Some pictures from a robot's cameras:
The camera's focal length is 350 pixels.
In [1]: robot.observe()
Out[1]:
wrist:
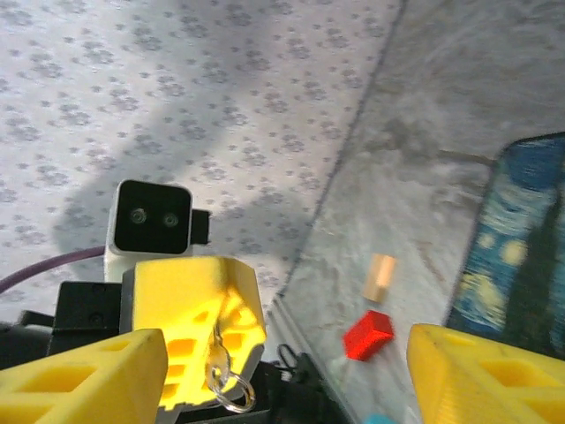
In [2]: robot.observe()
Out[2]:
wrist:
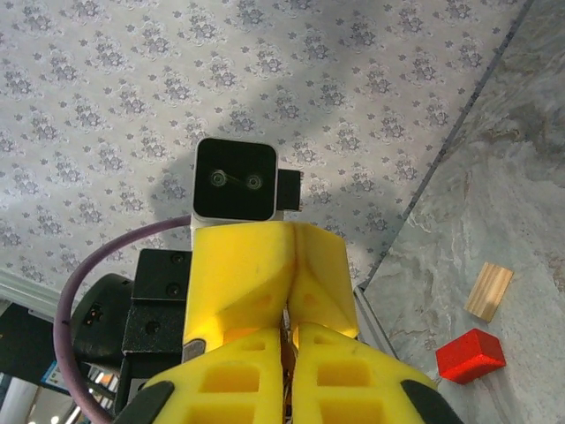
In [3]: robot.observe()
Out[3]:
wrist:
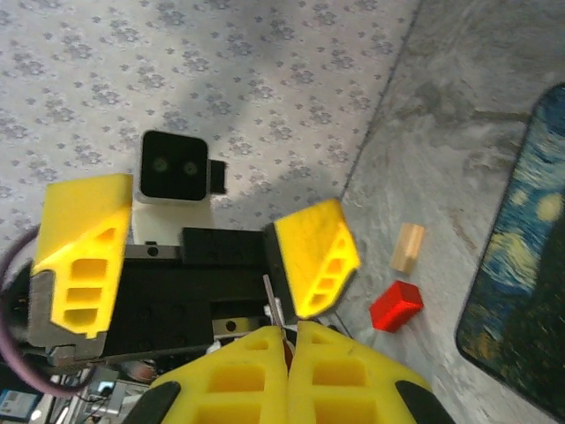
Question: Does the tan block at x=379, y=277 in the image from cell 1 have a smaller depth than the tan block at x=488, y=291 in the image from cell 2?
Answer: No

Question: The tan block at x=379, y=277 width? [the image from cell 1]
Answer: 1.3 in

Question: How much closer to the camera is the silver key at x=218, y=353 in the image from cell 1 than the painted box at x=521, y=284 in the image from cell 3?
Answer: 2.7 in

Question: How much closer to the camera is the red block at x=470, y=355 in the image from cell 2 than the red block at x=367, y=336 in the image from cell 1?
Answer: 2.2 in

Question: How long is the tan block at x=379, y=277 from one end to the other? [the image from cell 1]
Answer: 2.4 in

